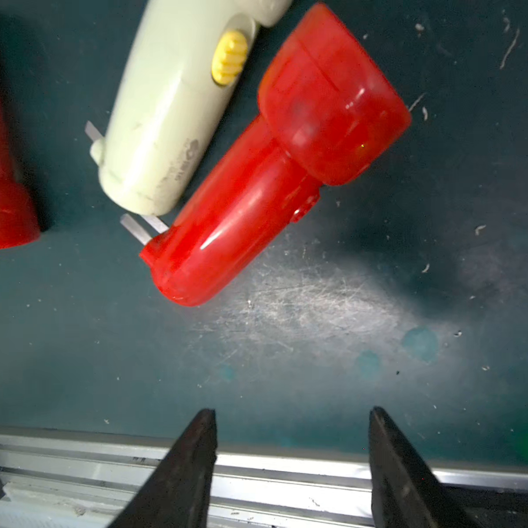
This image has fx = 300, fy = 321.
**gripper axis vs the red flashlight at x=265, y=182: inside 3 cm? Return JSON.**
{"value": false}

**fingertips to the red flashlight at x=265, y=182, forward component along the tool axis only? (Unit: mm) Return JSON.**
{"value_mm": 46}

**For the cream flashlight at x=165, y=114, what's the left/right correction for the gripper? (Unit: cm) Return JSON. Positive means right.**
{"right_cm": -4.7}

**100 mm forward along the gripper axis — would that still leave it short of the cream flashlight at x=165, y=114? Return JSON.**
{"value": false}

